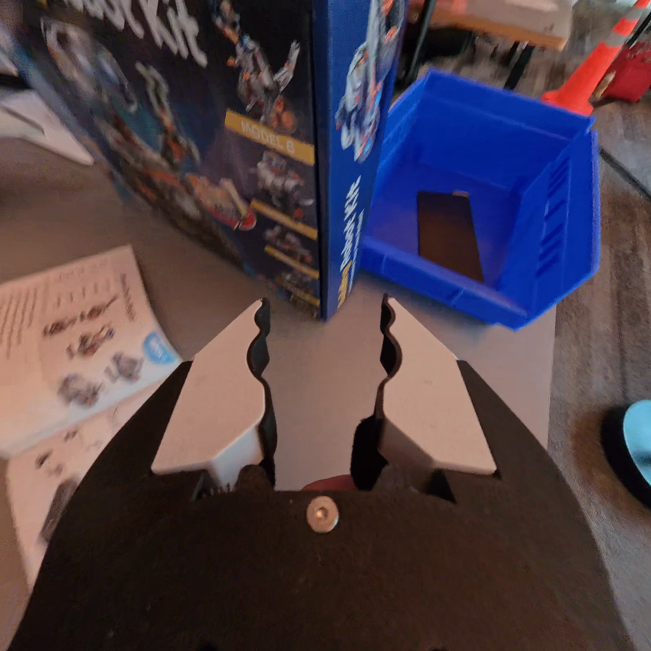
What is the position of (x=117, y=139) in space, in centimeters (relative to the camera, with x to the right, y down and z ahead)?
(-16.8, -15.0, 22.1)

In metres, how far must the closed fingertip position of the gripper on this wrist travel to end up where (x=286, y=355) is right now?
0.115

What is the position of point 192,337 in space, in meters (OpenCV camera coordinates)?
(-0.124, 0.011, 0.253)

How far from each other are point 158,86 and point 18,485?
271mm

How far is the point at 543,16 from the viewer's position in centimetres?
109.1

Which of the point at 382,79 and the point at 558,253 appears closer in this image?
the point at 382,79

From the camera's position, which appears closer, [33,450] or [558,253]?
[33,450]

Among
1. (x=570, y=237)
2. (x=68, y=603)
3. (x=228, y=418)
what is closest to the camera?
(x=68, y=603)

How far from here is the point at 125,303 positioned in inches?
9.19

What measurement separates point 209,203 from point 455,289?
0.738ft

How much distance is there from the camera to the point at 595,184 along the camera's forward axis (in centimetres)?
25.1

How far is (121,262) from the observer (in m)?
0.279

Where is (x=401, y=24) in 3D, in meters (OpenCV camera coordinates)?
(0.033, -0.132, 0.120)

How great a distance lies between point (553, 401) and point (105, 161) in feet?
4.523

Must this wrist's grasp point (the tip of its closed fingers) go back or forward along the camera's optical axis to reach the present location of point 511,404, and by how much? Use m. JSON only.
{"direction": "forward", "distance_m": 0.095}

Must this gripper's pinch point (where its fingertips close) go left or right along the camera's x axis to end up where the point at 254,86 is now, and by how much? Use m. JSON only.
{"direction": "left", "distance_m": 0.030}

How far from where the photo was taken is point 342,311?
0.281 meters

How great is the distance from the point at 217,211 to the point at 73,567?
0.732 feet

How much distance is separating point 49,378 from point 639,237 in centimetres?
244.5

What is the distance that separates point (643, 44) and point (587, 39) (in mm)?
1479

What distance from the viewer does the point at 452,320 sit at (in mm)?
288

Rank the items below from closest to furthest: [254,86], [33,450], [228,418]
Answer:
[228,418]
[254,86]
[33,450]

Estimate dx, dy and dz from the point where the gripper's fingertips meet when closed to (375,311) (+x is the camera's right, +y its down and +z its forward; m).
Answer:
(0.051, 0.000, 0.133)

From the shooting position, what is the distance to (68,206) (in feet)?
1.050

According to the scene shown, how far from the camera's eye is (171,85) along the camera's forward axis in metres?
0.141

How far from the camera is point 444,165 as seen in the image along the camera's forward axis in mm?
429
